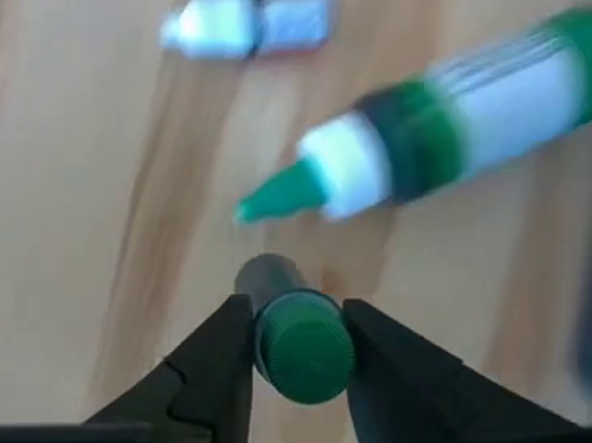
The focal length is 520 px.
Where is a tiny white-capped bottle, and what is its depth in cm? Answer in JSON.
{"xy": [242, 21], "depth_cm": 14.6}
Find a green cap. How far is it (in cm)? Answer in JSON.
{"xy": [306, 351], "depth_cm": 9.0}
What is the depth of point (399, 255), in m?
0.174
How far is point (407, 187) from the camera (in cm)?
14.2
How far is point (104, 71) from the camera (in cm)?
15.7
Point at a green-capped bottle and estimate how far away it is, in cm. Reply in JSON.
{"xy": [448, 122], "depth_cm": 13.7}
